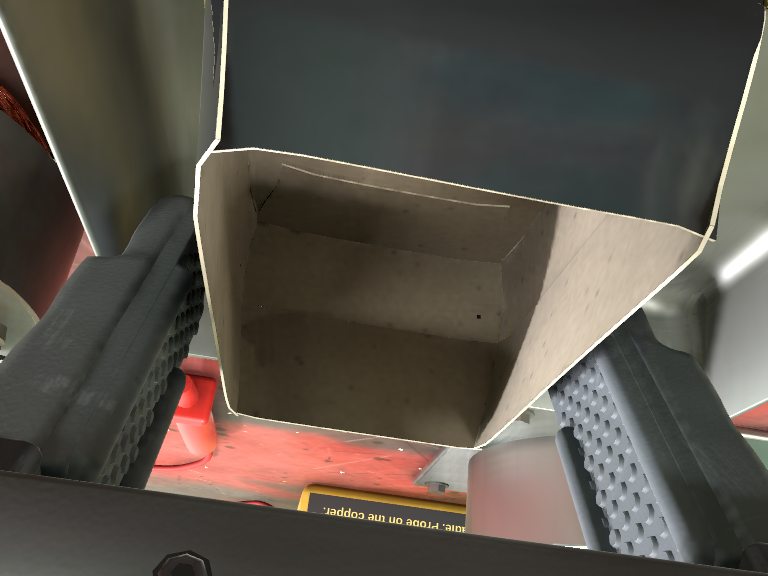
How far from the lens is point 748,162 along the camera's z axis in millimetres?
148

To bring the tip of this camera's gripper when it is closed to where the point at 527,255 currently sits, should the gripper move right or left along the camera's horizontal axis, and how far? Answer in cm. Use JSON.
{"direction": "right", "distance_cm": 3.4}

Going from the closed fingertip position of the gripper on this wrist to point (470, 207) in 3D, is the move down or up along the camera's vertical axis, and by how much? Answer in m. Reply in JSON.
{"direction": "up", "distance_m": 0.019}

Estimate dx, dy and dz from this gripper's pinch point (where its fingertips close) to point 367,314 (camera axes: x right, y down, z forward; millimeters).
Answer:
(-5, 6, 23)

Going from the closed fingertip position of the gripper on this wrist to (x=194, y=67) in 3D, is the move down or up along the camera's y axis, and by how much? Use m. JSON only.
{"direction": "up", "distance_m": 0.044}

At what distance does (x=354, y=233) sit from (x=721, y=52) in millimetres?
113

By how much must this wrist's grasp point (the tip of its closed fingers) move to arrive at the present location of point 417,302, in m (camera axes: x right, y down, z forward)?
(0.008, 0.003, 0.027)

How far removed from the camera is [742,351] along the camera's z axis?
0.173 m

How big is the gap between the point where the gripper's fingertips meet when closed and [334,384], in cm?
2.6

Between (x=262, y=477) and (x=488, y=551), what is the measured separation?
1.448 feet

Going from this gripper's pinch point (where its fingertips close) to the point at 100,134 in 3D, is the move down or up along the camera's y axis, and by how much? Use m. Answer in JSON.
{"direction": "up", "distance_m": 0.027}

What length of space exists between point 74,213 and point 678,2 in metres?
0.133

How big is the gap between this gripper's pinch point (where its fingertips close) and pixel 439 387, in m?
0.029

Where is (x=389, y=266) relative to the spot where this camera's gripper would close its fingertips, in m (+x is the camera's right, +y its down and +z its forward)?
(0.001, -0.006, 0.030)

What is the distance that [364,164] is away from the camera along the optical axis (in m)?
0.071

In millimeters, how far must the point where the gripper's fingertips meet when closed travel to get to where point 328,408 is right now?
30

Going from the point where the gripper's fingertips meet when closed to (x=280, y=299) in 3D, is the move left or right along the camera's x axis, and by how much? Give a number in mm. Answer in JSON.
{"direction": "left", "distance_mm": 26}

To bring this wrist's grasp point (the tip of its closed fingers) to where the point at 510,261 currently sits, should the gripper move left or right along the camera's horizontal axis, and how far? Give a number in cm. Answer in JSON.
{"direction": "right", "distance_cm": 3.2}

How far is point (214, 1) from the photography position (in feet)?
0.245

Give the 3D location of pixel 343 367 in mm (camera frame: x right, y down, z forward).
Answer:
(-10, 19, 165)
